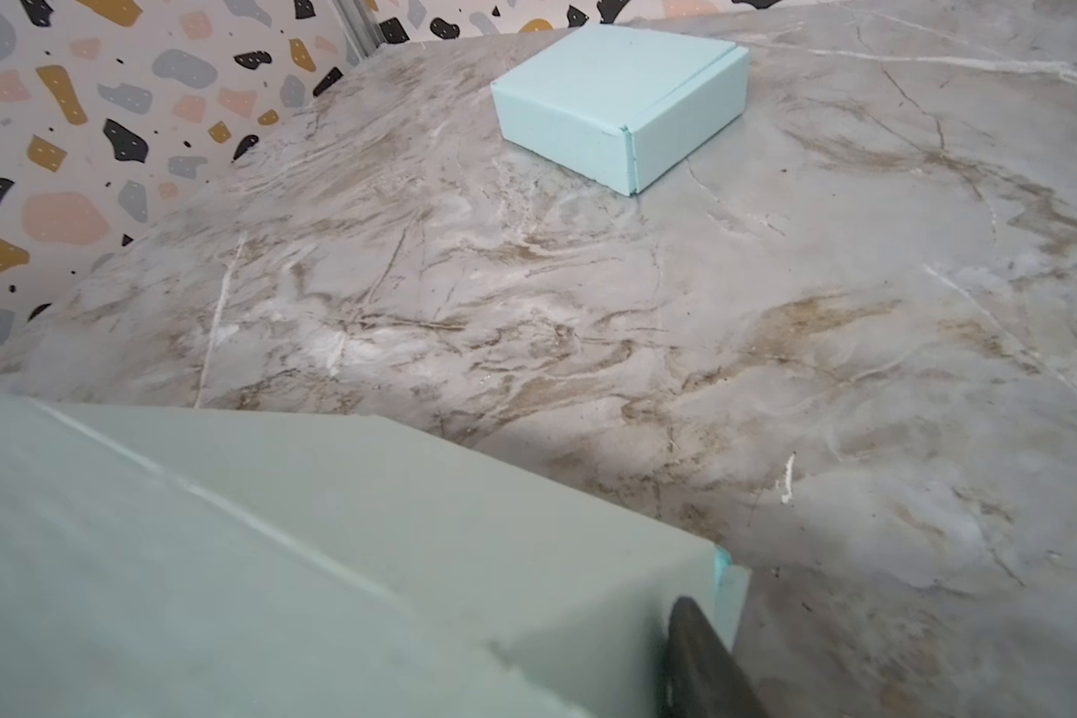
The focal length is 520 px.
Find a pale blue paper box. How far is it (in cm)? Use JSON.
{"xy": [620, 96], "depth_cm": 31.9}
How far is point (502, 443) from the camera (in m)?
0.234
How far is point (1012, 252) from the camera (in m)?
0.223
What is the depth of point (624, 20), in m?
0.554
